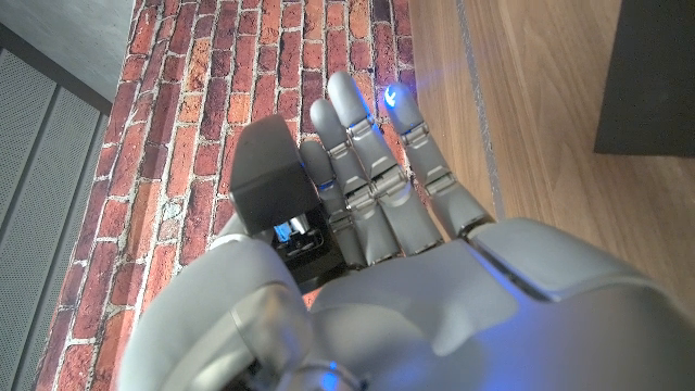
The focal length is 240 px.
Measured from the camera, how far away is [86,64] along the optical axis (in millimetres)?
1111

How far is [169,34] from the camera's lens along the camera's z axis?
0.75 meters

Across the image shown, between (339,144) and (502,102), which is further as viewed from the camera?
(502,102)

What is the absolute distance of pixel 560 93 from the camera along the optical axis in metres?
0.21

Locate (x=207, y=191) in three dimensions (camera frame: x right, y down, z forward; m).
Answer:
(-0.333, -0.023, 0.598)

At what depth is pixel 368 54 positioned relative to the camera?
0.69m

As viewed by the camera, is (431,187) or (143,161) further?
(143,161)

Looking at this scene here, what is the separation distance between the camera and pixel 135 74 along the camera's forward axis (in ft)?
2.33

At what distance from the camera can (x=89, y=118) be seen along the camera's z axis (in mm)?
1243

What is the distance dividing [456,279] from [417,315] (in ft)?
0.05

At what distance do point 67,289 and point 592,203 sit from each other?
89.3cm

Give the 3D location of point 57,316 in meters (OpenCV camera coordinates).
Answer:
(-0.621, 0.230, 0.526)

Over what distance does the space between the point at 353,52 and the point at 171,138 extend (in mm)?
549

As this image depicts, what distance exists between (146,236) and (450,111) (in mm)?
712

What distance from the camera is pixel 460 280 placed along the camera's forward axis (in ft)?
0.22

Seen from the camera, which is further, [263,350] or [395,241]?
[395,241]

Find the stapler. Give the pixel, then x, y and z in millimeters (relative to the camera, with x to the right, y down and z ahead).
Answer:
(266,178), at (-25, -7, 81)

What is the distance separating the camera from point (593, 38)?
0.586ft
